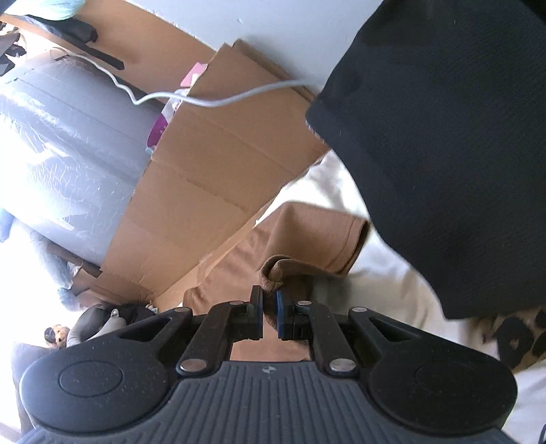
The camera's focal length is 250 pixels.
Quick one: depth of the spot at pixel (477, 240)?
3.5 inches

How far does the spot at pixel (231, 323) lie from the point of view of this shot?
3.4 inches

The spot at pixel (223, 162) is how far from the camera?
15.1 inches

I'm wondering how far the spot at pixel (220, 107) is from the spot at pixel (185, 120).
2.2 inches

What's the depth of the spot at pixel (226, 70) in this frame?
10.4 inches

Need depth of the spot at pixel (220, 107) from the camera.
12.1 inches

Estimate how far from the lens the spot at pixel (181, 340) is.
2.8 inches

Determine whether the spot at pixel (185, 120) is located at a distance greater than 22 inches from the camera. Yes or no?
no

